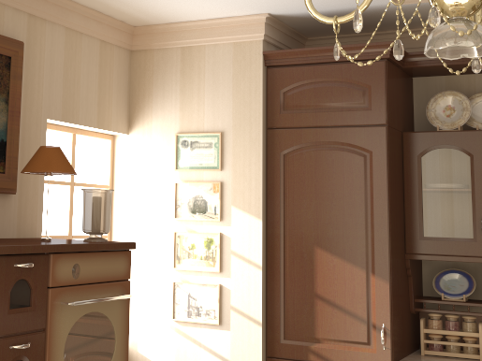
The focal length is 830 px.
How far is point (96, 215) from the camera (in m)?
3.48
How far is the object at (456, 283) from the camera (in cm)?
409.2
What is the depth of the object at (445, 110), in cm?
417.8
